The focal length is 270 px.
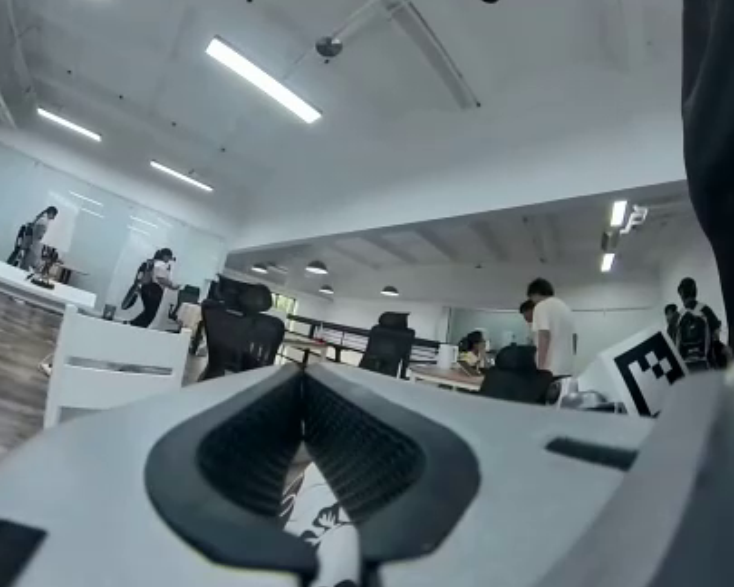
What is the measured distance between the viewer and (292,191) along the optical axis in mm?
4483

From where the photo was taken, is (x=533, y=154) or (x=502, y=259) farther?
(x=502, y=259)

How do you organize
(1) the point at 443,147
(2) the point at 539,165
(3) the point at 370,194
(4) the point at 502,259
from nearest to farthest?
(2) the point at 539,165, (1) the point at 443,147, (3) the point at 370,194, (4) the point at 502,259

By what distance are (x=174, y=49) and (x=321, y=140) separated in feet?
8.047

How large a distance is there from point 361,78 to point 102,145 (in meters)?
4.896

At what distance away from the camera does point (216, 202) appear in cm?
523.5

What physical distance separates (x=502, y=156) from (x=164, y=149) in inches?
224.18

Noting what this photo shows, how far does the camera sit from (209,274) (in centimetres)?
535.1

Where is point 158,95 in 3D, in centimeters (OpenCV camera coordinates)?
(-301.6, -290.1, 258.5)

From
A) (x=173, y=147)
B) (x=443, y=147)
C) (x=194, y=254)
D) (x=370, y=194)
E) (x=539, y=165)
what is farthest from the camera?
(x=194, y=254)

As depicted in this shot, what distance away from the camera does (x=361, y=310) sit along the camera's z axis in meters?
6.565

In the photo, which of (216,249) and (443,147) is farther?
(216,249)

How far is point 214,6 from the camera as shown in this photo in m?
1.457

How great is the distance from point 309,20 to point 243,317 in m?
2.749

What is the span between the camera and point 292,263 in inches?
236.20

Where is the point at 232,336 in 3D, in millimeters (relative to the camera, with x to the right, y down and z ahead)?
(-698, 250, 1354)

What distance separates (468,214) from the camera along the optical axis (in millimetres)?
2575

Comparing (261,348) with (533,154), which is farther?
(533,154)

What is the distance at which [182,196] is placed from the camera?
15.068 feet

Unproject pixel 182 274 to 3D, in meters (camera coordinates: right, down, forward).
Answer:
(-3.811, -0.270, 4.865)

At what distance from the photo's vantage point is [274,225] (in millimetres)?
4700

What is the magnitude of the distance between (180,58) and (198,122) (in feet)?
4.424

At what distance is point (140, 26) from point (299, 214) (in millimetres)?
3546
